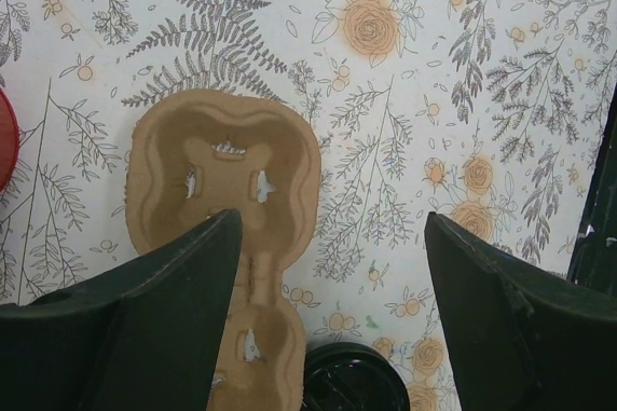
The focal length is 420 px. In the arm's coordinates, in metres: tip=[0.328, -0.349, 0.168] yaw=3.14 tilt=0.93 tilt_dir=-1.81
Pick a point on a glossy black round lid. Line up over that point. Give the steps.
Glossy black round lid: pixel (353, 388)
Spot straight below the gripper: (276, 202)
Gap right in the image: about 0.053 m
Gap up in the image: about -0.127 m
Image right, in the arm's axes = (cos(yaw), sin(yaw)) = (cos(3.14), sin(3.14)) = (-1.000, 0.002)
Image up, in the arm's axes = (-sin(yaw), cos(yaw)) = (-0.002, -1.000)
Move = gap right * image right + gap up * image up = 0.053 * (-1.000, 0.002) + (-0.127) * (-0.002, -1.000) = (-0.053, 0.127) m
Goal = tip + move = (0.328, -0.349) + (-0.053, 0.127) = (0.275, -0.222) m
Length of the move = sqrt((-0.053)^2 + 0.127^2) = 0.138 m
Lined up before the move (within 0.02 m)? 0.138 >= 0.02, so no
